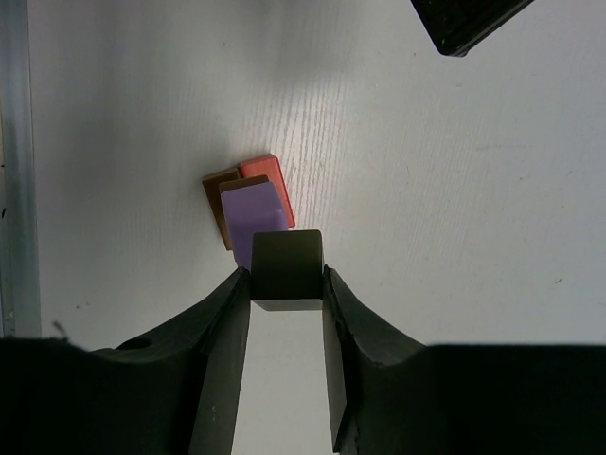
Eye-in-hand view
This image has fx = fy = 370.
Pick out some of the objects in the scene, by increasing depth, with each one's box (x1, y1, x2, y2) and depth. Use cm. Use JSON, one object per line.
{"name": "black plastic object", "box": [411, 0, 533, 57], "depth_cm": 13.5}
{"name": "purple block", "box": [221, 182, 288, 270], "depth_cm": 19.1}
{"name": "brown wooden block", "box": [219, 175, 269, 193], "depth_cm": 22.0}
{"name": "brown wooden block", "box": [203, 168, 241, 250], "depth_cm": 28.4}
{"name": "red block", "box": [240, 154, 295, 228], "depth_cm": 28.8}

